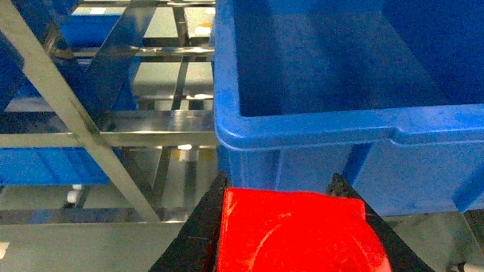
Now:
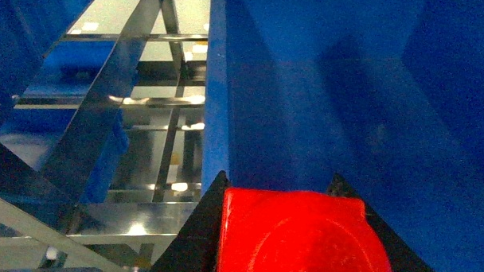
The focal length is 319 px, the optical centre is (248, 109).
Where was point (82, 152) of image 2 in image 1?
[109, 77]
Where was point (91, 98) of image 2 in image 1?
[115, 36]
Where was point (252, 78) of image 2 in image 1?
[252, 26]
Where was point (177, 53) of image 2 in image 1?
[182, 29]
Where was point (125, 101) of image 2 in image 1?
[139, 49]
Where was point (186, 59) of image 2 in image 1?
[190, 36]
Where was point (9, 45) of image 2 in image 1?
out of view
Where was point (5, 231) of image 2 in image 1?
[52, 131]
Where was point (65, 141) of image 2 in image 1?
[98, 62]
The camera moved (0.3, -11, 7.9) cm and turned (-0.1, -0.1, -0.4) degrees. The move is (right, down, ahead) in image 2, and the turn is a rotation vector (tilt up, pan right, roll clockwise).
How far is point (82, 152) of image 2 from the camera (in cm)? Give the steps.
Match in image 1: (109, 77)
Lens distortion: small
With the camera's turn undone = (109, 77) rotated by (0.1, 0.1, 0.4) degrees = (110, 75)
Parallax in y = 75 - 152 = -77 px
Pixels from centre = 75 - 109 = -34 px
Depth = (focal length × move down - pixels from centre × move ahead) / parallax = (319 × (-11) - (-34) × 7.9) / (-77) = (-3509 - (-268.6)) / (-77) = -3240.4 / (-77) = 42.1 cm
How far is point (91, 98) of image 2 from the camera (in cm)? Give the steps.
Match in image 1: (115, 36)
Lens distortion: small
With the camera's turn undone = (115, 36) rotated by (0.1, 0.1, 0.4) degrees = (116, 35)
Parallax in y = 35 - 98 = -63 px
Pixels from centre = 35 - 109 = -74 px
Depth = (focal length × move down - pixels from centre × move ahead) / parallax = (319 × (-11) - (-74) × 7.9) / (-63) = (-3509 - (-584.6)) / (-63) = -2924.4 / (-63) = 46.4 cm
